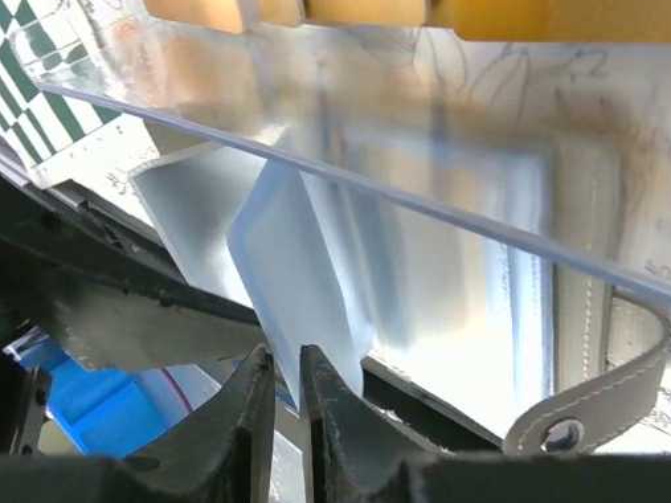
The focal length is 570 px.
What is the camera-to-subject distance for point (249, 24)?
0.137 meters

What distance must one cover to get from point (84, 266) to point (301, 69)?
86mm

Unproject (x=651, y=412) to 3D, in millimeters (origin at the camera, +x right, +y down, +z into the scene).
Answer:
(82, 42, 153)

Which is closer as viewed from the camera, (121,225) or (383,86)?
(383,86)

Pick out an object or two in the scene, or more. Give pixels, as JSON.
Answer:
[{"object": "clear tray", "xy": [414, 201]}, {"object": "snap", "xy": [563, 436]}]

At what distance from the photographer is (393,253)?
0.644 feet

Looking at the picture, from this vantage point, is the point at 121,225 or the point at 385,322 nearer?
the point at 385,322

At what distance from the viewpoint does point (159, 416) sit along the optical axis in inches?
31.35

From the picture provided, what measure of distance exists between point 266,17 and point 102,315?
0.327 ft

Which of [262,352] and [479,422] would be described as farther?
[479,422]

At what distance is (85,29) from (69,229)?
144 millimetres

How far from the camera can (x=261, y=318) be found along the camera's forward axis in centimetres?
16.0

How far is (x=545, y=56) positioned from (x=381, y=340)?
14.1 cm

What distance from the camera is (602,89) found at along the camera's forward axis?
0.116 metres

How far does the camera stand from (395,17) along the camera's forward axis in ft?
0.382

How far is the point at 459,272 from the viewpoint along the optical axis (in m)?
0.176

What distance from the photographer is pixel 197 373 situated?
49.2 cm

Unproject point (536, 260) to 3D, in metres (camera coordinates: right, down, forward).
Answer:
(0.051, 0.002, 0.150)
